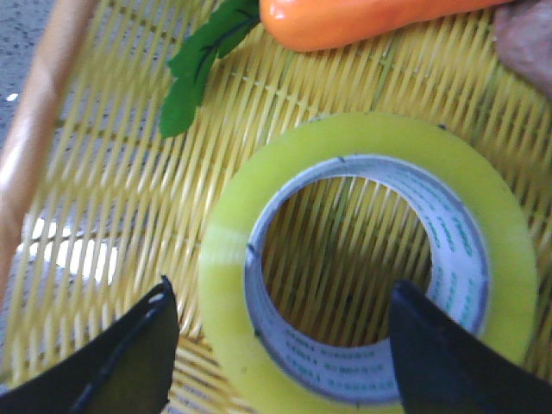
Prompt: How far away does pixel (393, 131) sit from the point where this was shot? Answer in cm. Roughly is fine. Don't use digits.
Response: Fifteen centimetres

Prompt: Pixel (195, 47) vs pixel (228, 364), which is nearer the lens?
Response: Pixel (228, 364)

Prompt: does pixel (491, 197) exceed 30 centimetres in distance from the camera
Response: No

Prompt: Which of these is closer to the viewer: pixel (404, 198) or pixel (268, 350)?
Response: Pixel (268, 350)

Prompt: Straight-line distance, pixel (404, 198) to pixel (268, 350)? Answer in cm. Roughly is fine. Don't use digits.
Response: Nine centimetres

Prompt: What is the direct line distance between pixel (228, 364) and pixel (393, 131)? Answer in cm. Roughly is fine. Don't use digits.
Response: Ten centimetres

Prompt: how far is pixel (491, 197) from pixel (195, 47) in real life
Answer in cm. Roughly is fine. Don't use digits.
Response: Twelve centimetres

